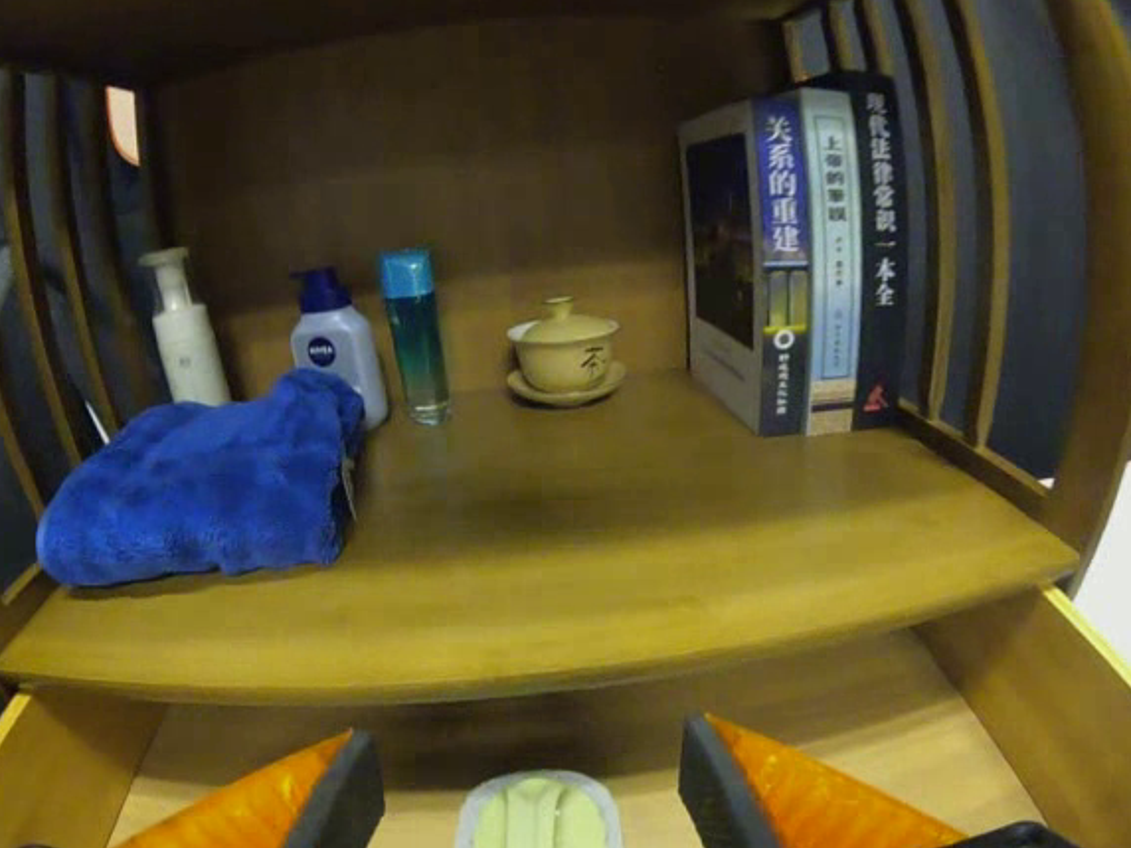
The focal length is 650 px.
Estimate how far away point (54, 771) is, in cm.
22.5
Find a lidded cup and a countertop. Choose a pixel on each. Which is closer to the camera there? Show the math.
Lidded cup: at (564, 350), depth ≈ 43.9 cm
Countertop: at (609, 552), depth ≈ 29.0 cm
Depths: 29.0 < 43.9
Closer to the camera: countertop
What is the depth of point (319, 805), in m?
0.104
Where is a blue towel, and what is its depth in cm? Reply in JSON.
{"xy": [208, 491], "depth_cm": 27.1}
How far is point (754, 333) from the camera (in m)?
0.376
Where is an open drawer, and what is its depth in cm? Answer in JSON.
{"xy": [1025, 710], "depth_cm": 23.8}
